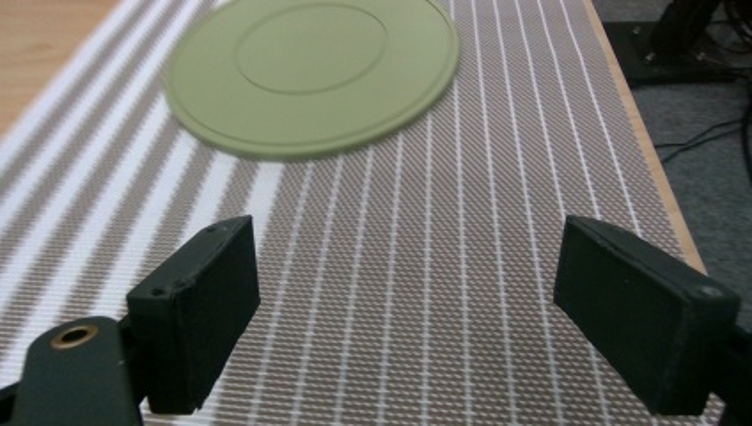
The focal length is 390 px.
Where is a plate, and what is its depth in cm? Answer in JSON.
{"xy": [311, 71], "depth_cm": 20.0}
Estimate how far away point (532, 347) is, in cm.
12.2
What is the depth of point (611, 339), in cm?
7.5
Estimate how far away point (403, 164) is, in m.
0.17
